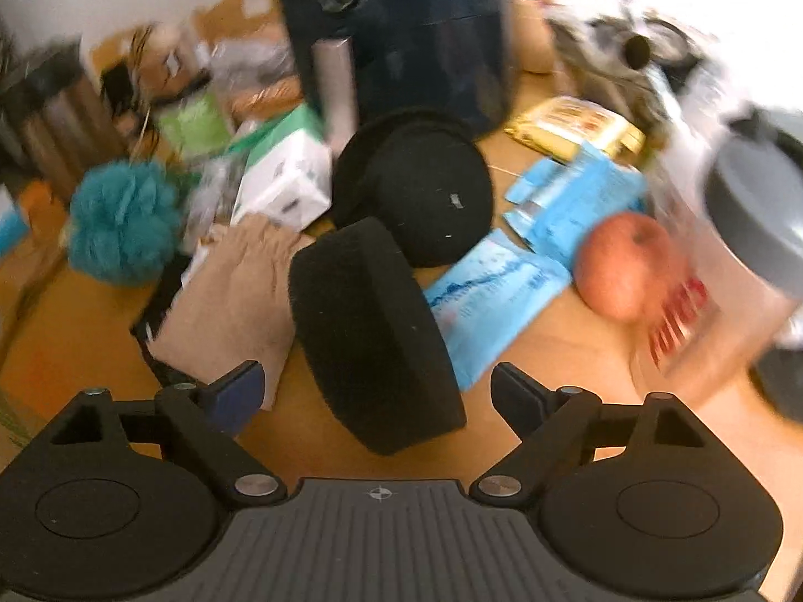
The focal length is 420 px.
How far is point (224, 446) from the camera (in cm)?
6.6
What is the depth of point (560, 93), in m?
0.493
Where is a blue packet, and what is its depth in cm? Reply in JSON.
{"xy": [484, 301], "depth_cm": 29.2}
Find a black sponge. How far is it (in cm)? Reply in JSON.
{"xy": [413, 171], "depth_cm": 31.1}
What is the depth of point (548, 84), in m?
0.522
